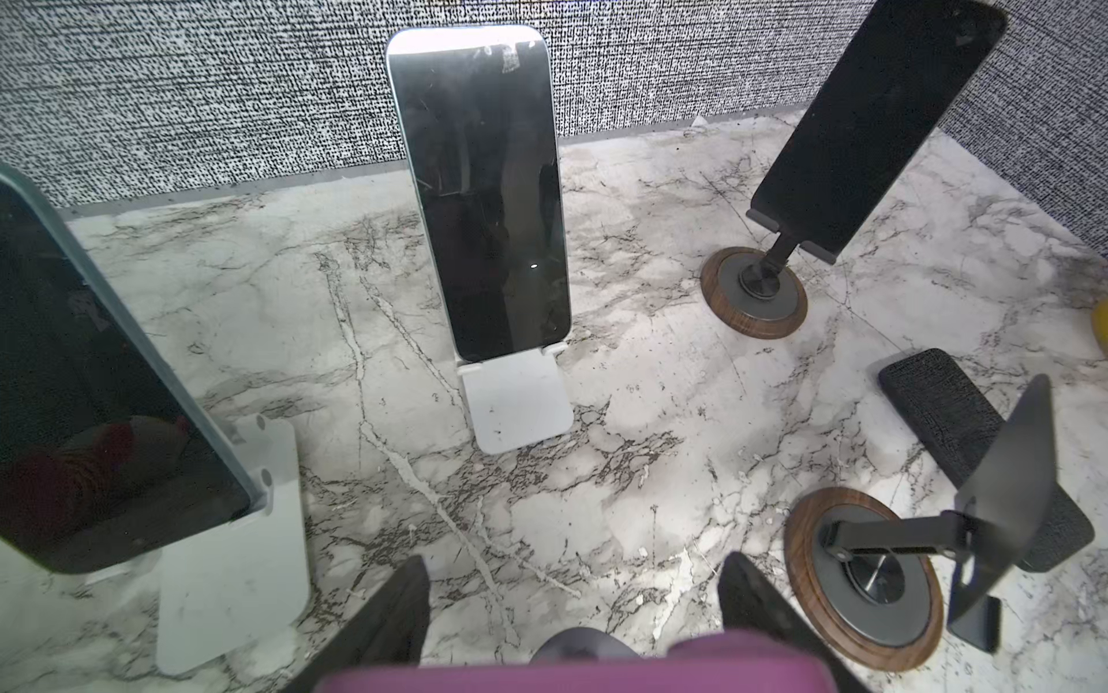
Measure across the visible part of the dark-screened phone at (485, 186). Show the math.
Real size ≈ 6.9 cm
Opposite edges: (419, 201), (557, 170)
Size in pixels = √((557 - 419)² + (201 - 170)²) = 141 px
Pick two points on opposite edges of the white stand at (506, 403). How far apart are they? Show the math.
Real size ≈ 6.8 cm
Opposite edges: (467, 413), (565, 389)
Size in pixels = √((565 - 467)² + (413 - 389)²) = 101 px
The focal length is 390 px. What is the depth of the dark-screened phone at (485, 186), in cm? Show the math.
Depth = focal length · real size / size in pixels = 390 · 6.9 / 141 = 19.1 cm
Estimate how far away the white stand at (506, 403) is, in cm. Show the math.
Depth = focal length · real size / size in pixels = 390 · 6.8 / 101 = 26.3 cm
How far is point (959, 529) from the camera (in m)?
0.176
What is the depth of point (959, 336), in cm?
34.1
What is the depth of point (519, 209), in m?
0.197
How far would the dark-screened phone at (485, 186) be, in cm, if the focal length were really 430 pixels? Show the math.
Depth = focal length · real size / size in pixels = 430 · 6.9 / 141 = 21.0 cm
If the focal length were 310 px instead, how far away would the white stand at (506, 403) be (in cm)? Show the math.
Depth = focal length · real size / size in pixels = 310 · 6.8 / 101 = 20.9 cm
